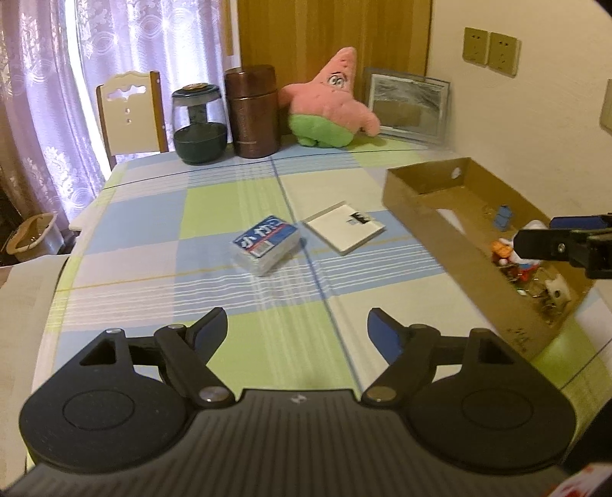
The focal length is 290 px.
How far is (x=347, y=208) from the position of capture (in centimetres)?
44.1

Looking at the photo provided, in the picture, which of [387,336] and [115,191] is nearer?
[387,336]

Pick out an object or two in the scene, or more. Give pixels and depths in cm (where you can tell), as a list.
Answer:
- blue-and-white wrapped pack [267,245]: 34.5 cm
- chair [131,114]: 100.0 cm
- copper canister [253,111]: 52.3 cm
- glass jar [199,126]
- pink star plush [333,103]: 52.9 cm
- flat white box [344,227]: 40.6 cm

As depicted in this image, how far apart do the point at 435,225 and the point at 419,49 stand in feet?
1.881

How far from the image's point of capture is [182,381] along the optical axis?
6.3 cm

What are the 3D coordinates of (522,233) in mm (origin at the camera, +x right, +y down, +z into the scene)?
(134, -5, 131)

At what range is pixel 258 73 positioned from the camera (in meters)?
0.482

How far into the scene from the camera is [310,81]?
23.46 inches

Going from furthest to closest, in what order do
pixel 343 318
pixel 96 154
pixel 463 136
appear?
pixel 96 154 → pixel 463 136 → pixel 343 318

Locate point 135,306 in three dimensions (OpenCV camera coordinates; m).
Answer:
(-0.199, 0.077, 0.303)

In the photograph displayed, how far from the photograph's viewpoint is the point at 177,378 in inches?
2.58

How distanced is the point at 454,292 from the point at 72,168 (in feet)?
5.967

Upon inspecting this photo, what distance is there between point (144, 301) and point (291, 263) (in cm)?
19.4

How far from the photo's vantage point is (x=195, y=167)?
22.02 inches

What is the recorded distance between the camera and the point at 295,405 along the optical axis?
2.23 inches

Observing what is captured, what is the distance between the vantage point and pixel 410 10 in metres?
0.502

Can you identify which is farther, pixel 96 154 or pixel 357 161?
pixel 96 154

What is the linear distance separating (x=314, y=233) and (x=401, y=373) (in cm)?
33.7
